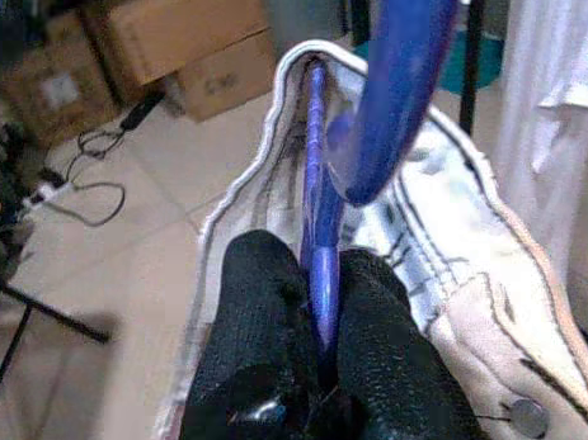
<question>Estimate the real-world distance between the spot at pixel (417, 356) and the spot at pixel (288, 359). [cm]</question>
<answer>1.6 cm</answer>
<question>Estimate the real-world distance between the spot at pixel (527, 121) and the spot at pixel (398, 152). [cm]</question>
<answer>57.5 cm</answer>
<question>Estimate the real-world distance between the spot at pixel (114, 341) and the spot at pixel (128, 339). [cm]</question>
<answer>3.1 cm</answer>
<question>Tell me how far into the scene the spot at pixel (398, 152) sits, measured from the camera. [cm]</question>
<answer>6.4 cm</answer>
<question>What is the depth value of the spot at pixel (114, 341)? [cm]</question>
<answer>106.8 cm</answer>
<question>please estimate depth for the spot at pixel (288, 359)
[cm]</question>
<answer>6.2 cm</answer>
